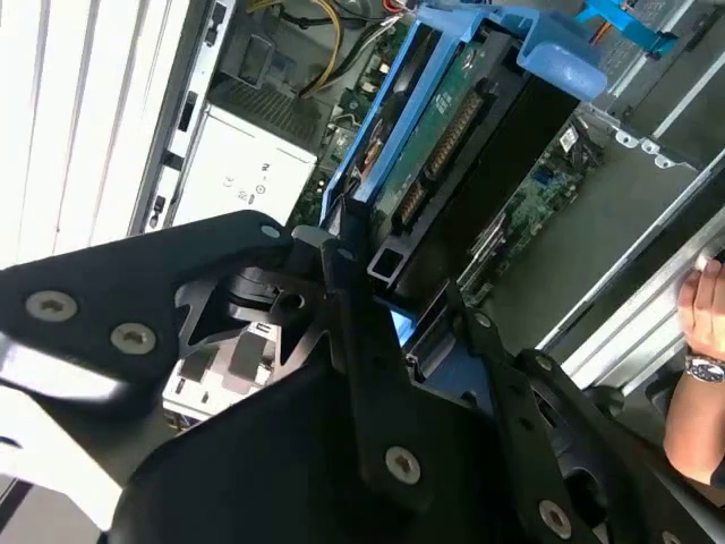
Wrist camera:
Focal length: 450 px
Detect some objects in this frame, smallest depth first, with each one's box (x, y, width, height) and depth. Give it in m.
- green circuit board: [374, 42, 111, 182]; 0.124 m
- silver metal drive box: [172, 104, 144, 122]; 0.312 m
- green circuit board: [497, 172, 84, 102]; 0.472 m
- silver wristwatch: [685, 351, 40, 32]; 0.579 m

